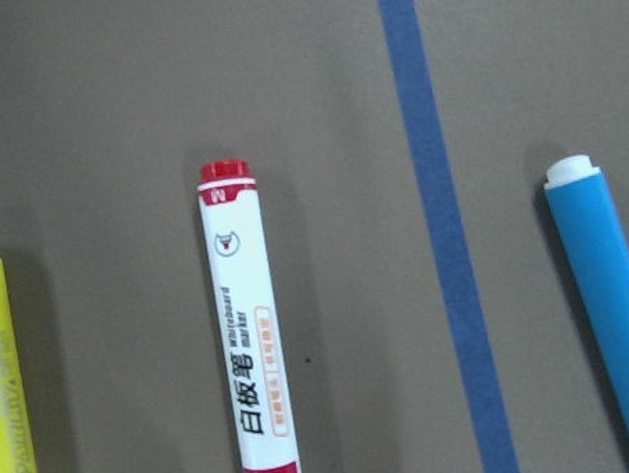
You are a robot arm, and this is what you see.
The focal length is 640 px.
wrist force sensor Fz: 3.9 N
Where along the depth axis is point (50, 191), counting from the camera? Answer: I'd say 17.8 centimeters.
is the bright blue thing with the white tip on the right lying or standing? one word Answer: Lying
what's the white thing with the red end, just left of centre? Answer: a whiteboard marker
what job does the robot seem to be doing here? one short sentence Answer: It's probably picking up or sorting the coloured pens laid out on the grey surface.
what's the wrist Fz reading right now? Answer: 3.9 N
